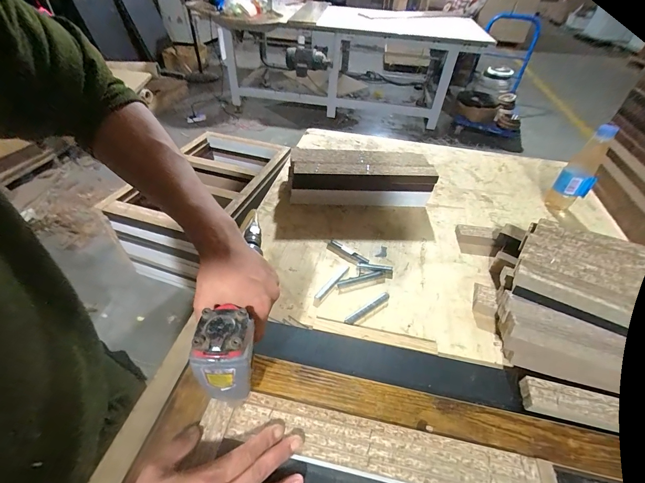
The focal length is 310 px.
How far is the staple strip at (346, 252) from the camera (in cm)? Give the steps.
Edges: (328, 242), (366, 264)
Real size ≈ 8.3 cm
Size in pixels = √((366 − 328)² + (264 − 242)²) = 44 px
Depth = focal length × real size ÷ size in pixels = 310 × 8.3 ÷ 44 = 58.5 cm
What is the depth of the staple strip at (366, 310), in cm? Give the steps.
Edges: (345, 323), (389, 294)
Real size ≈ 8.5 cm
Size in pixels = √((389 − 345)² + (323 − 294)²) = 53 px
Depth = focal length × real size ÷ size in pixels = 310 × 8.5 ÷ 53 = 49.7 cm
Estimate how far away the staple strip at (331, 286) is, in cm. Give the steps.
Edges: (346, 265), (313, 304)
Real size ≈ 8.8 cm
Size in pixels = √((346 − 313)² + (304 − 265)²) = 51 px
Depth = focal length × real size ÷ size in pixels = 310 × 8.8 ÷ 51 = 53.5 cm
